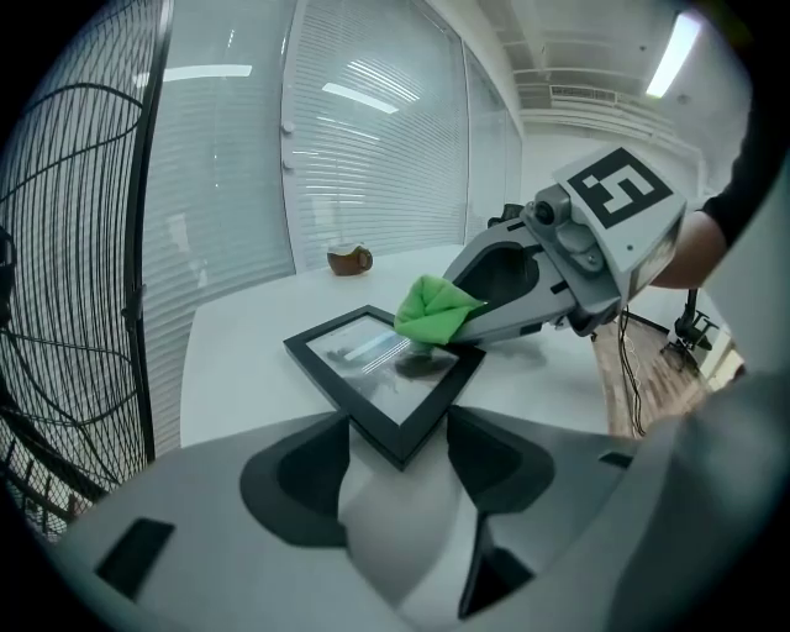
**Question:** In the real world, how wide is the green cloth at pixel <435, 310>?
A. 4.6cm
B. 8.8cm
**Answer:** A.

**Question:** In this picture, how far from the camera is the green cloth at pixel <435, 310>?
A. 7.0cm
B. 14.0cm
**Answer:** B.

